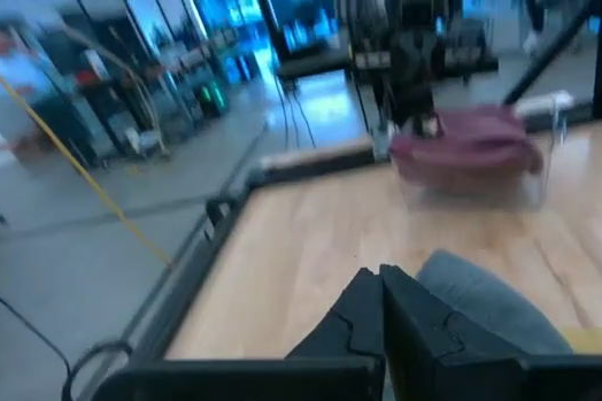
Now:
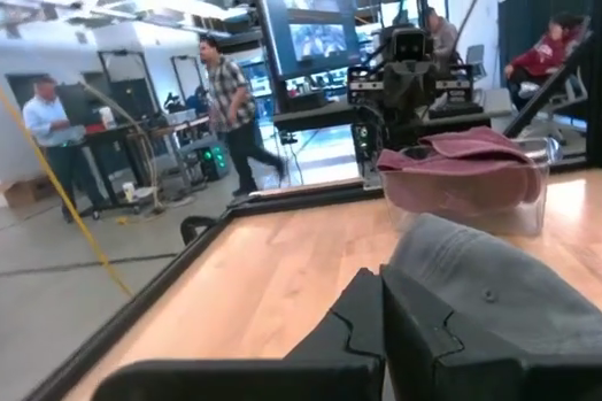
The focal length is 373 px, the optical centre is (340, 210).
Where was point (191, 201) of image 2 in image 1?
[196, 143]
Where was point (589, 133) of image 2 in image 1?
[597, 86]
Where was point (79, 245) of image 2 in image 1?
[97, 197]
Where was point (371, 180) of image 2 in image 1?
[379, 144]
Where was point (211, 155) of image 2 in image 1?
[209, 92]
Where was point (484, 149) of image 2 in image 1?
[489, 136]
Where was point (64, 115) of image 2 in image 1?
[52, 64]
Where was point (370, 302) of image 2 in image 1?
on the gripper
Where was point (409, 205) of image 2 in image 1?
[419, 182]
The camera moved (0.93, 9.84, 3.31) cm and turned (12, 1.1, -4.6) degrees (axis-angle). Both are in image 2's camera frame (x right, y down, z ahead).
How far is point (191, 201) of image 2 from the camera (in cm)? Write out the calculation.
Match in image 1: (196, 143)
Lens distortion: small
Without the rotation = (196, 143) rotated by (-12, -1.1, 4.6) degrees = (193, 210)
Shift in y = 210 − 201 = 9 px, too small to triangulate
Estimated depth ≈ 428.2 cm
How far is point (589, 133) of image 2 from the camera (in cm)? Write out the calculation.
Match in image 1: (597, 86)
Lens distortion: small
Without the rotation = (597, 86) rotated by (-12, -1.1, 4.6) degrees = (582, 188)
Shift in y = 188 − 133 = 55 px
Pixels from centre = 188 − 210 = -22 px
Depth = (focal length × move down − pixels from centre × move ahead) / shift = (373 × 9.84 − (-22) × 3.31) / 55 = (3670.32 − (-72.82)) / 55 = 3743.14 / 55 = 68.1 cm
